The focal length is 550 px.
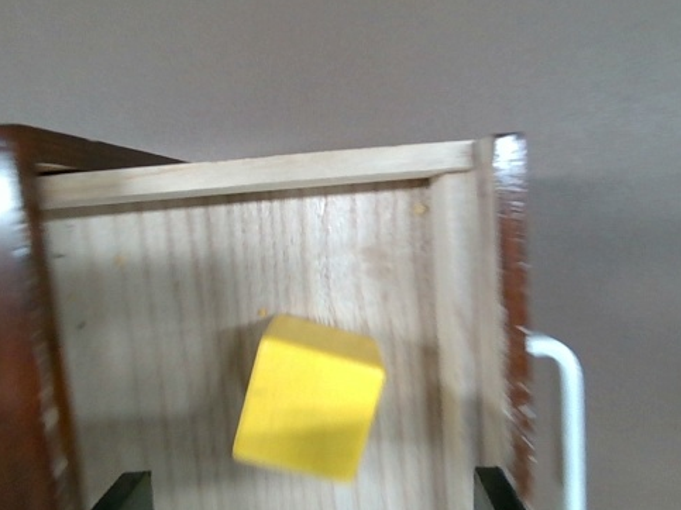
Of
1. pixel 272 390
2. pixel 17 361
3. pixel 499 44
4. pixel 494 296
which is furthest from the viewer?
pixel 499 44

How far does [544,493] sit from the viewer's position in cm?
36.3

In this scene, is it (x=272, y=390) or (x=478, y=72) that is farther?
(x=478, y=72)

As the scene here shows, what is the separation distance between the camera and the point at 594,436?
36.1 centimetres

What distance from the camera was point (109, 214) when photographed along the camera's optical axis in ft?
0.801

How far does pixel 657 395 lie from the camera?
0.357 metres

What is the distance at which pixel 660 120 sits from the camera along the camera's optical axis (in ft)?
1.121

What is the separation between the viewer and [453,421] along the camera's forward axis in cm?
23.2

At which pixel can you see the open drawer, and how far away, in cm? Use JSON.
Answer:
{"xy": [264, 173], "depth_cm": 19.1}

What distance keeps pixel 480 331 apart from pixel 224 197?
0.123 metres

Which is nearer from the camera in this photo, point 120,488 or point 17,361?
point 120,488

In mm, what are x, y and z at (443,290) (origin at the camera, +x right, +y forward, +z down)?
(44, 233, 16)

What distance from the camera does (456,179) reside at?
203 mm

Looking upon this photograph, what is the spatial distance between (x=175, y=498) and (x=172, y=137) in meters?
0.221

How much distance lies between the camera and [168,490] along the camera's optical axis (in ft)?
0.855

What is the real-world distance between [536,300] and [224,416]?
0.704ft

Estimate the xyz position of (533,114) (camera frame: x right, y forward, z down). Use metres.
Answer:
(0.122, 0.346, -0.089)

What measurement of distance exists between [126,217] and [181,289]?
1.56 inches
